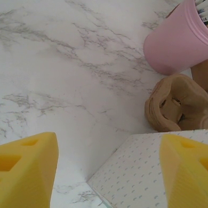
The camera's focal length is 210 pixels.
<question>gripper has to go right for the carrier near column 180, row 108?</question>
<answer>yes</answer>
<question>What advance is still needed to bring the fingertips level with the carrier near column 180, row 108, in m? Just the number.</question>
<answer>0.243</answer>
